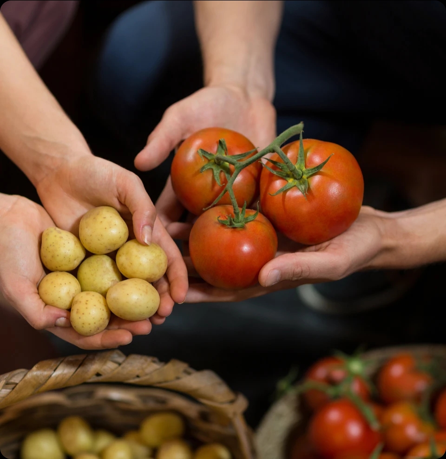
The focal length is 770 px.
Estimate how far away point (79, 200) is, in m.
0.647
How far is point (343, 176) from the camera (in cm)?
59.7
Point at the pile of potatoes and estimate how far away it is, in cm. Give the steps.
Location: (101, 271)
Endpoints: (42, 251), (159, 295)
Apparent size = √((159 − 42)² + (295 − 251)²) = 125 px
Physical size ≈ 9.8 cm
Depth = focal length × physical size ÷ apparent size = 770 × 9.8 ÷ 125 = 60.4 cm
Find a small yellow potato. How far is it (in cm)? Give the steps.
Location: (133, 299)
Endpoints: (107, 298), (159, 301)
Apparent size = √((159 − 107)² + (301 − 298)²) = 52 px
Physical size ≈ 3.9 cm
Depth = focal length × physical size ÷ apparent size = 770 × 3.9 ÷ 52 = 57.8 cm
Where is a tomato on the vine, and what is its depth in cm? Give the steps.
Location: (319, 195)
Endpoints: (274, 225), (355, 159)
Apparent size = √((355 − 274)² + (225 − 159)²) = 104 px
Physical size ≈ 8.2 cm
Depth = focal length × physical size ÷ apparent size = 770 × 8.2 ÷ 104 = 60.7 cm
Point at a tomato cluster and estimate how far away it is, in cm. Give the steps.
Location: (282, 193)
Endpoints: (190, 212), (362, 178)
Apparent size = √((362 − 190)² + (212 − 178)²) = 175 px
Physical size ≈ 13.7 cm
Depth = focal length × physical size ÷ apparent size = 770 × 13.7 ÷ 175 = 60.3 cm
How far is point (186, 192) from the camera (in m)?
0.639
